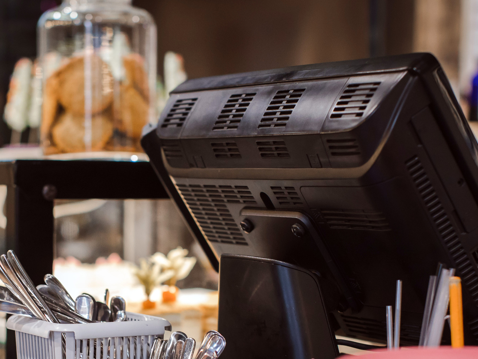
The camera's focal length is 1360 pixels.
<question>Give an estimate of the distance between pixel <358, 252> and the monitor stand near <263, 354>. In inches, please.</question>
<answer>5.1</answer>
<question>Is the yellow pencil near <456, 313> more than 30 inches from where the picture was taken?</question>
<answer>yes</answer>
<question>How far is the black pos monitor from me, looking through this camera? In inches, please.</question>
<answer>45.3</answer>
